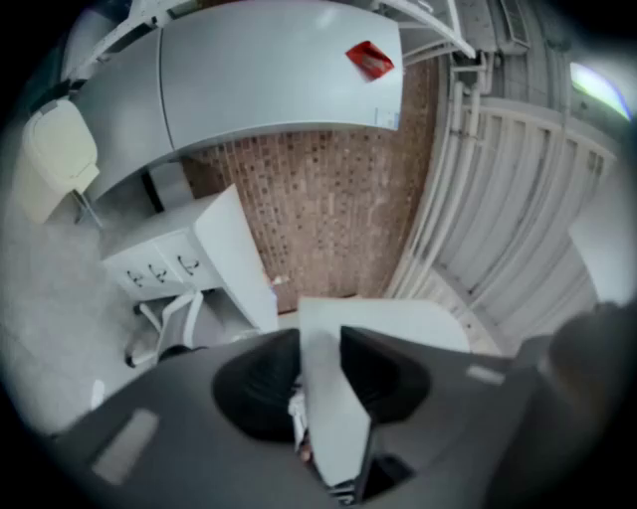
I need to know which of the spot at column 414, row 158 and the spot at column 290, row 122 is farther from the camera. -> the spot at column 414, row 158
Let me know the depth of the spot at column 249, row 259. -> 95.4 cm
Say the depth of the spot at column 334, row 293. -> 213.9 cm
